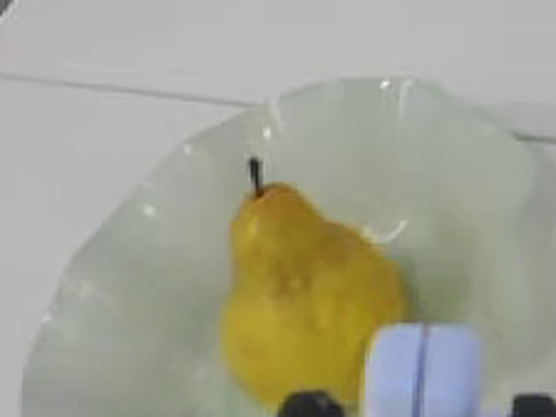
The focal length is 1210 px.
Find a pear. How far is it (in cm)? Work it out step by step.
Position in the image: (316, 289)
Opposite edges: (245, 389), (334, 225)
Size in pixels = √((334 - 245)² + (389 - 225)²) = 187 px
Real size ≈ 6.9 cm
Depth = focal length · real size / size in pixels = 1210 · 6.9 / 187 = 44.6 cm
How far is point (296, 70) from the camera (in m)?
0.645
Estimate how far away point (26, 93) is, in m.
0.753
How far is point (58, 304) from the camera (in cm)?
51.2
